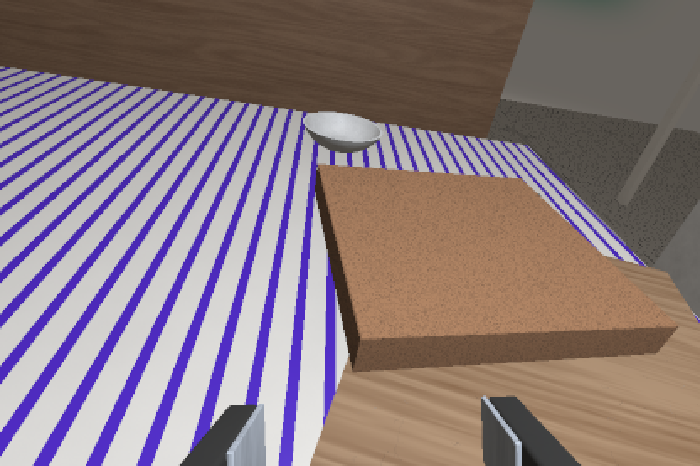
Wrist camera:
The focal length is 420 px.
in gripper-cam coordinates, is the bowl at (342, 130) an up move or a down move?
a) up
b) down
a) up

side-to-side offset of the box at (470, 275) from fingertips
a) left 0.07 m
b) right 0.07 m
b) right 0.07 m

need the TCP aimed at the box, camera frame up or down?
a) up
b) down
a) up

would 0.8 m of forward travel leave the gripper short of the bowl
a) No
b) Yes
a) No

